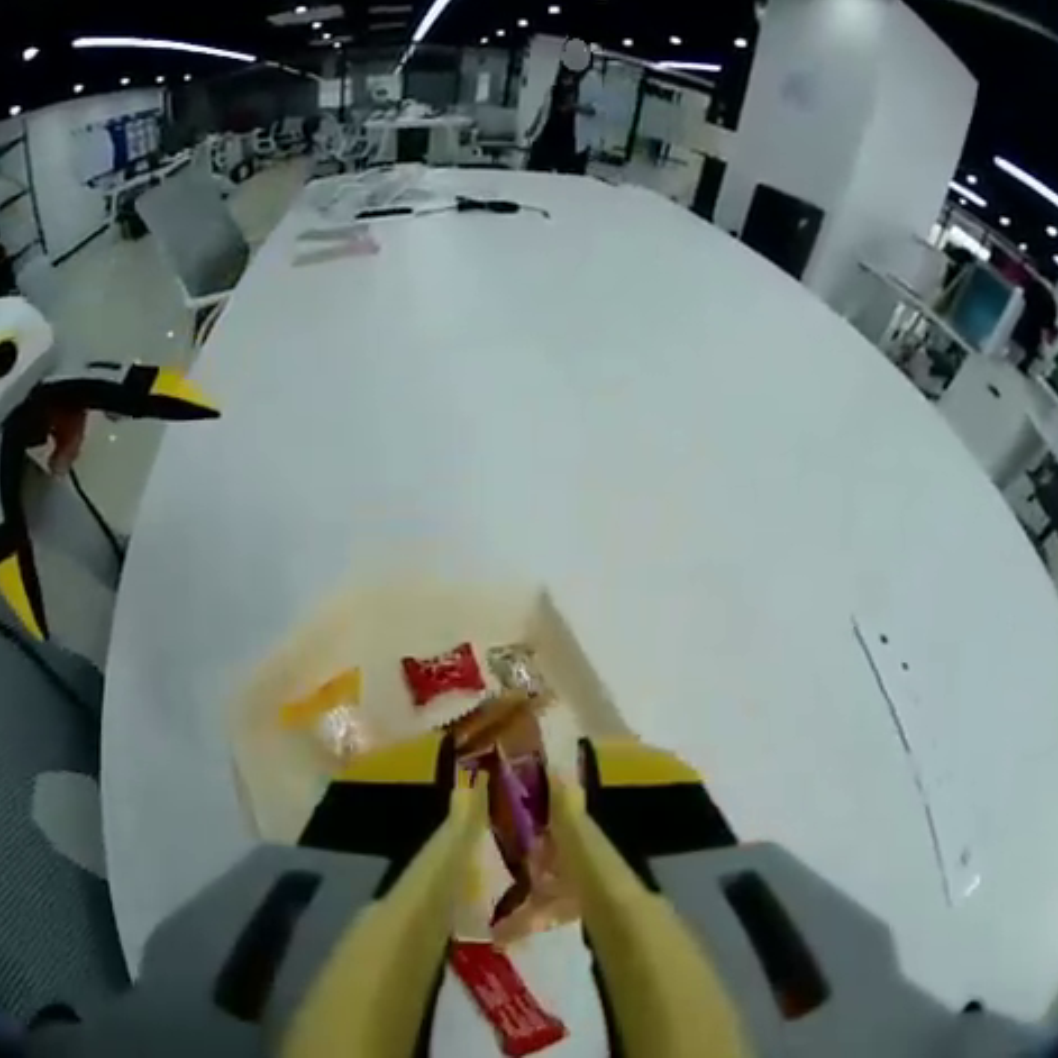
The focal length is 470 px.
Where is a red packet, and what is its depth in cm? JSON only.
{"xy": [443, 675], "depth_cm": 25.0}
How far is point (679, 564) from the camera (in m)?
0.34
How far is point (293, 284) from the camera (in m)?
0.56
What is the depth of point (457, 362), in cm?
45.8
